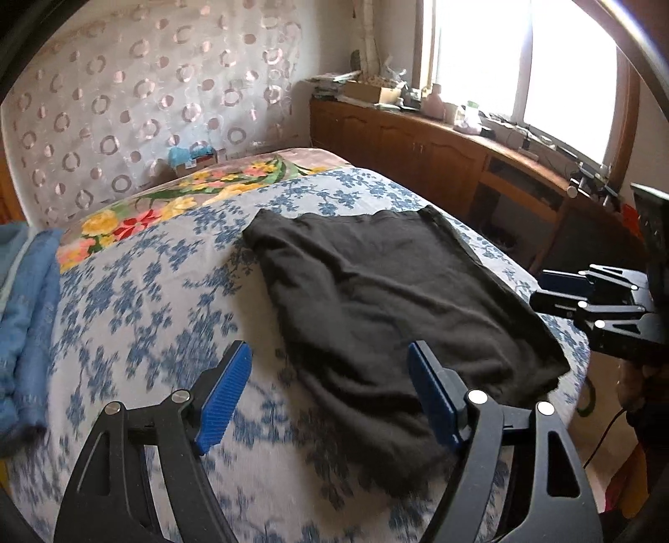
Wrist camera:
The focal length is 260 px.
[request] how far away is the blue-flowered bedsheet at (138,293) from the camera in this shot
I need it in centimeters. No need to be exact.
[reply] 20 cm
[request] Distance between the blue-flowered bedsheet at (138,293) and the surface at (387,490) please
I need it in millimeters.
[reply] 264 mm
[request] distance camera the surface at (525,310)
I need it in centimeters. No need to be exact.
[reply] 18 cm
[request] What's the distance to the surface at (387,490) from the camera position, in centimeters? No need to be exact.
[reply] 11 cm
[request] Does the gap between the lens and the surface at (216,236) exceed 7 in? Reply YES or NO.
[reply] YES
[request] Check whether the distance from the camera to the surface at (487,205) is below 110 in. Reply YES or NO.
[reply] YES
